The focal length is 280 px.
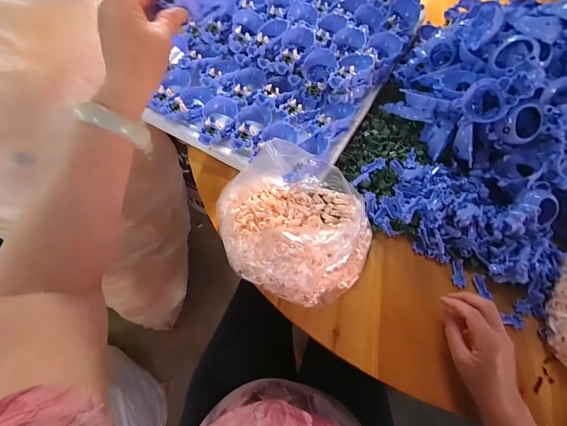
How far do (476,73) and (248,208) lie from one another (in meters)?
0.439

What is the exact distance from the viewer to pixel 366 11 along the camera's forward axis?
56.0 cm

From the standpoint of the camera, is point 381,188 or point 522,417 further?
point 381,188

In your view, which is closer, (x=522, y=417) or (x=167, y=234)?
(x=522, y=417)

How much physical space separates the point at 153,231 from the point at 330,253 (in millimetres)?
540

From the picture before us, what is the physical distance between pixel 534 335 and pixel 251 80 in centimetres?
61.0

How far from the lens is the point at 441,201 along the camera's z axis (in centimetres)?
41.3

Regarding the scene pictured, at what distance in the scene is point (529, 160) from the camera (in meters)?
0.434

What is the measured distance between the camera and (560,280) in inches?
15.03

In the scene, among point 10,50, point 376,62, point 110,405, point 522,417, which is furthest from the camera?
point 110,405

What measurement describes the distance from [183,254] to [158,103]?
0.628m

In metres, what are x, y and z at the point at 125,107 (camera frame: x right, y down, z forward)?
(-0.151, -0.100, 0.269)

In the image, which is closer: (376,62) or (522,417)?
(522,417)

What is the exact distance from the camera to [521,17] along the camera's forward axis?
16.60 inches

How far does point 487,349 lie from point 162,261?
84.7cm

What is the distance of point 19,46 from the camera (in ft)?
1.302

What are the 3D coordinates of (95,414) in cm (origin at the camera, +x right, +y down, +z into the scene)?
(-13.4, 14.4, 20.1)

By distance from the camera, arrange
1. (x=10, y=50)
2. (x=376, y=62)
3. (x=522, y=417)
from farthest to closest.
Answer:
(x=376, y=62) > (x=10, y=50) > (x=522, y=417)

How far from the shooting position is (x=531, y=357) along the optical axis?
1.235ft

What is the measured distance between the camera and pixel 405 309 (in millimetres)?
396

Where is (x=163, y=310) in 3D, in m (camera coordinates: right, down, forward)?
(-0.455, 0.371, 1.069)

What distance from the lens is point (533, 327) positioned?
1.276 ft

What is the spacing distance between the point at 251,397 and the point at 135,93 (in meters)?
0.449
